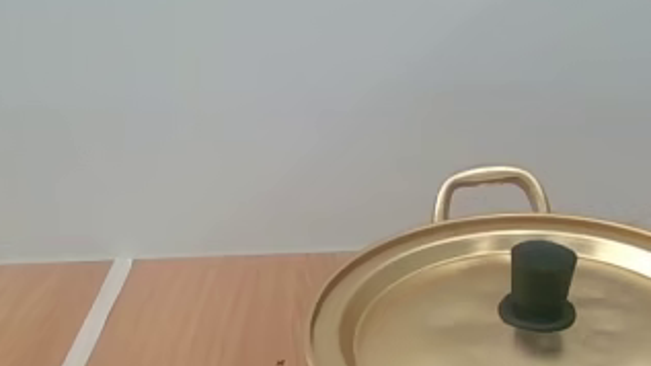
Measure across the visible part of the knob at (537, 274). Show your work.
Real size ≈ 3.3 cm
Edges: (537, 239), (537, 334)
Apparent size = 334 - 239 = 95 px
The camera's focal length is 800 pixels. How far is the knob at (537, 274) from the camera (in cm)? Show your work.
Distance from the camera = focal length × real size / apparent size = 800 × 3.3 / 95 = 27.8 cm
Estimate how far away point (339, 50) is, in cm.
43.3
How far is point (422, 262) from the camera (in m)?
0.34
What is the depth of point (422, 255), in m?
0.34
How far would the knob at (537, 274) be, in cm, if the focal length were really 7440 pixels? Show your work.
Distance from the camera = focal length × real size / apparent size = 7440 × 3.3 / 95 = 258.4 cm
